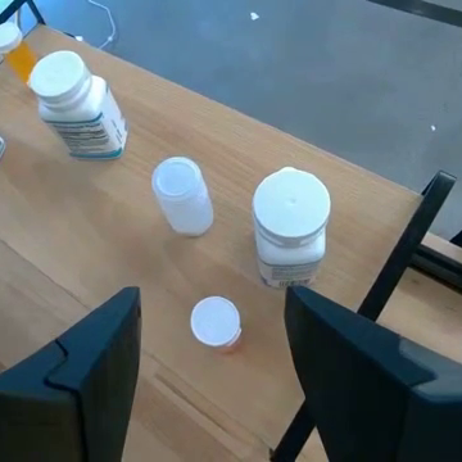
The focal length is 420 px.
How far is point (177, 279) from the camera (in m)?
0.29
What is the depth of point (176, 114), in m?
0.34
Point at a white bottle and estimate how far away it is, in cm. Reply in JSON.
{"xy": [78, 109], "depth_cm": 28.8}
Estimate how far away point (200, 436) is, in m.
0.39
